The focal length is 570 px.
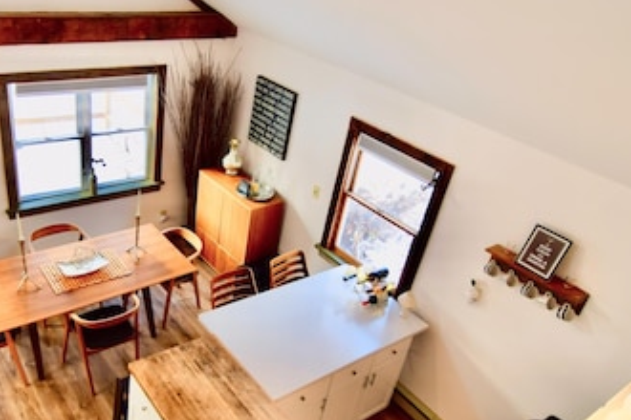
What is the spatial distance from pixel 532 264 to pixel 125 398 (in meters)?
2.67

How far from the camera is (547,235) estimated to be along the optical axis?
3.53 meters

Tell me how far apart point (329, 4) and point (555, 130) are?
132 centimetres

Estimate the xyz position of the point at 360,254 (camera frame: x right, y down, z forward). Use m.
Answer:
(0.34, 0.37, 4.77)

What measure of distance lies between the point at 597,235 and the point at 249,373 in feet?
6.80

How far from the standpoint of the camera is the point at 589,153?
3.06 meters

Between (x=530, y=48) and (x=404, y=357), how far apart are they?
8.47 ft

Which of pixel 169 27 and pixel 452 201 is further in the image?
pixel 169 27

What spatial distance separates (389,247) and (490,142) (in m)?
1.18

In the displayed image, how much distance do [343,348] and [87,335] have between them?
185 cm

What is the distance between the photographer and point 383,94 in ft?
14.0

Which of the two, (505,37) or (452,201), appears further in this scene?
(452,201)

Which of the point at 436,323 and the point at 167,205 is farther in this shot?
the point at 167,205

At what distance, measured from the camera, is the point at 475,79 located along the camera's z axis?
2978 millimetres

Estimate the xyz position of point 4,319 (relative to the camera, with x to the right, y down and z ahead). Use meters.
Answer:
(-2.09, 0.74, 3.59)

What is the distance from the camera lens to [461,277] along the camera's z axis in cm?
404

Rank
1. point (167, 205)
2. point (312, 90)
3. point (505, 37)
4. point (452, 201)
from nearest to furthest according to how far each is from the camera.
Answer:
1. point (505, 37)
2. point (452, 201)
3. point (312, 90)
4. point (167, 205)

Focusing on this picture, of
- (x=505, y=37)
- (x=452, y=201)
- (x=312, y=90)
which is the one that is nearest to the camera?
(x=505, y=37)

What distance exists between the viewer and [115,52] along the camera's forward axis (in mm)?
4756

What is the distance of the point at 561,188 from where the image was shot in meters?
3.47

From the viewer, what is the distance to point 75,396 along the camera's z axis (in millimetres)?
4035

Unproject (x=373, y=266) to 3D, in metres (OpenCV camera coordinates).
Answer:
(0.43, 0.45, 4.63)

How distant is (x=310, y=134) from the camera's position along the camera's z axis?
194 inches
